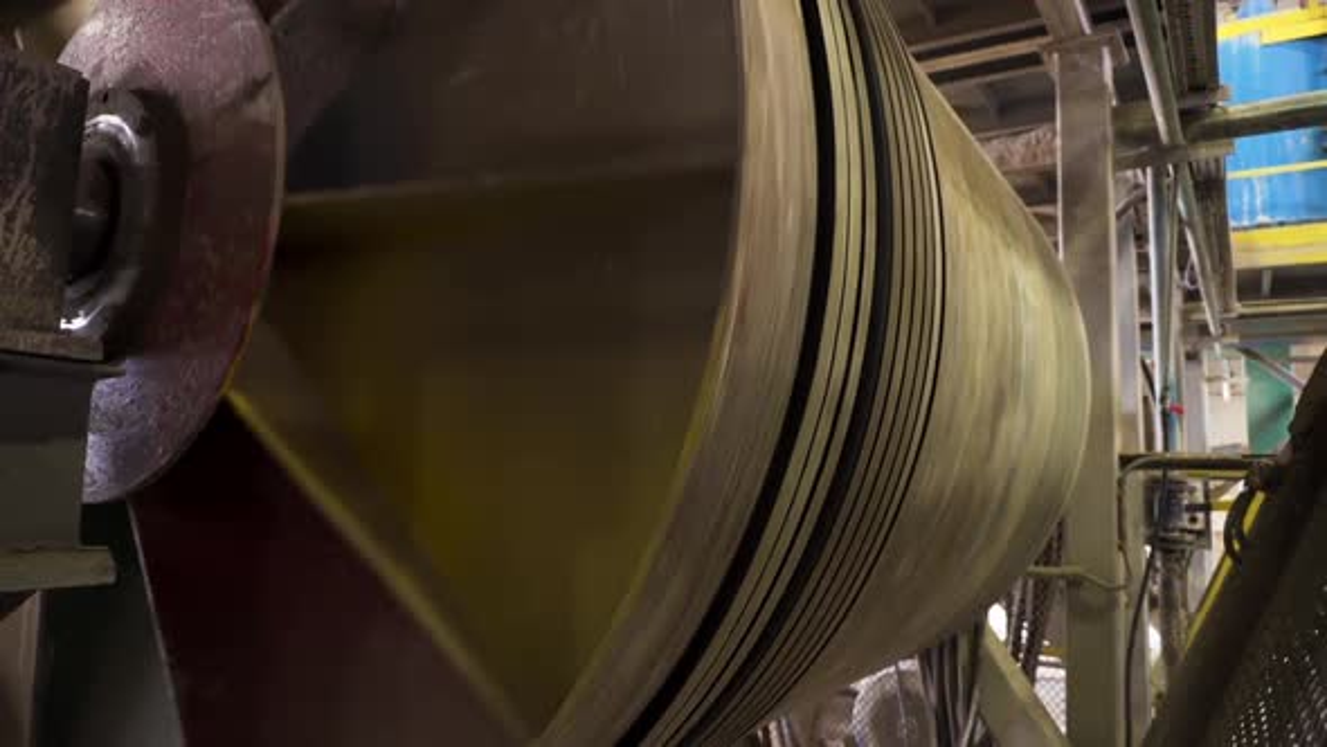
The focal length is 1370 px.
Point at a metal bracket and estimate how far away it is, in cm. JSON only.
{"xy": [1073, 577], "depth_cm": 404.6}
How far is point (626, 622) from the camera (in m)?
1.99
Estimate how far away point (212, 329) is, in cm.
206.0
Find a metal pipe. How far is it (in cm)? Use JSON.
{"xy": [1161, 280], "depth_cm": 482.8}
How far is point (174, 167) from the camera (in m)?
2.08
